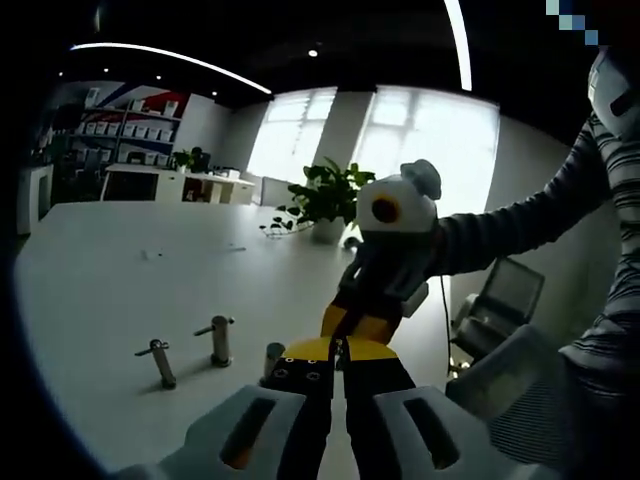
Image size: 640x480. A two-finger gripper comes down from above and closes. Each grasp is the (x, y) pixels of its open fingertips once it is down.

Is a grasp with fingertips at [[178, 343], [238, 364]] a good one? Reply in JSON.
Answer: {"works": false, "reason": "slips"}

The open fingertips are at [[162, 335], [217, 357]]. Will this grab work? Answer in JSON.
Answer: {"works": false, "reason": "slips"}

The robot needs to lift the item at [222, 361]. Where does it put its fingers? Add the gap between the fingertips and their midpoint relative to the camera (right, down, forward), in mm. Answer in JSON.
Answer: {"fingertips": [[179, 342], [247, 341]], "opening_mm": 83, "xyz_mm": [-133, 109, 189]}

